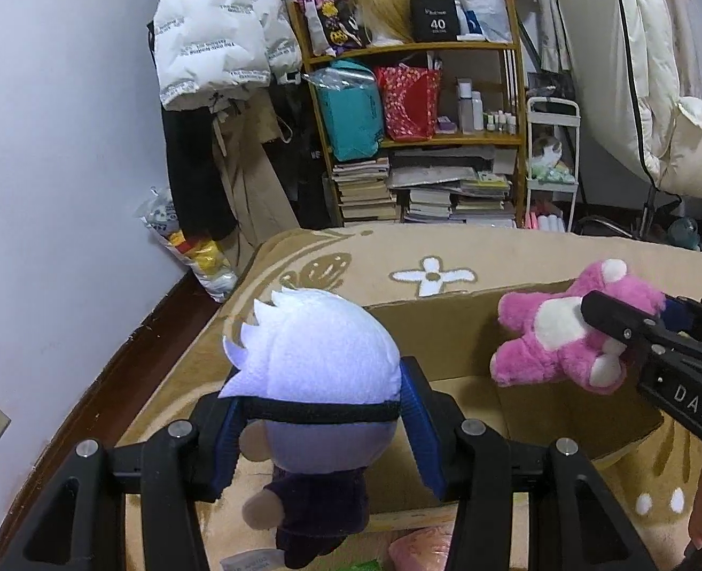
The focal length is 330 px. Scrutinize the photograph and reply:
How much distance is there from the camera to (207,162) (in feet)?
2.905

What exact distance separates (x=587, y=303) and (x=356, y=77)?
0.965m

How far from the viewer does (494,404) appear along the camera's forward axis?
0.887 ft

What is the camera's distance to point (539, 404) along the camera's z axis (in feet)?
0.847

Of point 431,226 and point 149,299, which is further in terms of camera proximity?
point 149,299

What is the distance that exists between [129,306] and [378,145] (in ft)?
3.330

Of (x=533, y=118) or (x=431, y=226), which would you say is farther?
(x=533, y=118)

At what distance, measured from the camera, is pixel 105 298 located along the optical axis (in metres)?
0.861

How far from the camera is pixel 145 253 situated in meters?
1.006

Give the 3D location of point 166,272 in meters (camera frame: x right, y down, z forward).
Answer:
(-0.697, -0.048, 1.116)

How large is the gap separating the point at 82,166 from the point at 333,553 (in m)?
1.117

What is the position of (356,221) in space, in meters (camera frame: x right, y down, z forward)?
(0.022, -0.231, 1.183)

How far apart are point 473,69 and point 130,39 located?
1.267 m

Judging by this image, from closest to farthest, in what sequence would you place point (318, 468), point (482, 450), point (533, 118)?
point (482, 450) < point (318, 468) < point (533, 118)

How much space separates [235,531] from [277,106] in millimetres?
1182

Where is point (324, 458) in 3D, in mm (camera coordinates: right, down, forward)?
(-7, 55, 94)

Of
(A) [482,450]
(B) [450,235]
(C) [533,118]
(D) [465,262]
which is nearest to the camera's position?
(A) [482,450]

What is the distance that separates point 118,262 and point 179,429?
110.9 cm

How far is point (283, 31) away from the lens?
725 millimetres

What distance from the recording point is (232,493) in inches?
9.33

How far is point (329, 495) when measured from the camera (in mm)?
94

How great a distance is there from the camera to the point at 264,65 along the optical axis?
0.682m

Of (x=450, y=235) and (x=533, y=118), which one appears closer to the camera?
(x=450, y=235)
